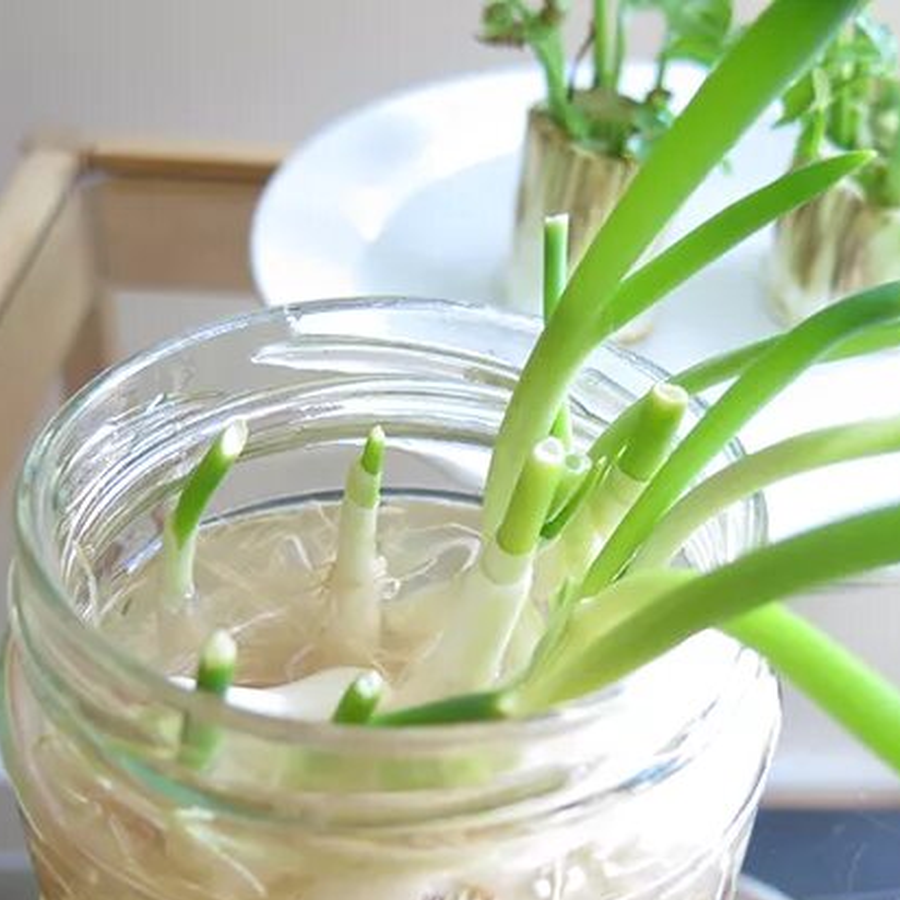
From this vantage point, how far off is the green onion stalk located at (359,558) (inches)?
11.1 inches
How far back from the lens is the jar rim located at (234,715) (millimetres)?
239 millimetres
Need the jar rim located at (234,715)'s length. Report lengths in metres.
0.075 metres
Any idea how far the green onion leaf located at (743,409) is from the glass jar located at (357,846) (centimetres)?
6.2 centimetres
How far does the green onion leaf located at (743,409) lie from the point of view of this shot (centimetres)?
26.2 centimetres
